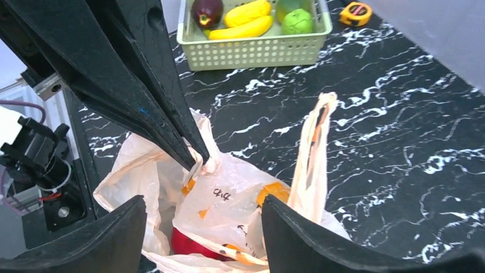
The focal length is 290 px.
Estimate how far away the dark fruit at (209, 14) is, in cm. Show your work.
Real size: about 6.8 cm
Endpoints: (192, 14), (222, 14)
Apparent size = 222 - 192 = 30 px
Depth = focal length * real size / apparent size = 290 * 6.8 / 30 = 65.7 cm
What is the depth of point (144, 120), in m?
0.138
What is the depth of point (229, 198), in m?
0.338
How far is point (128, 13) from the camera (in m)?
0.113
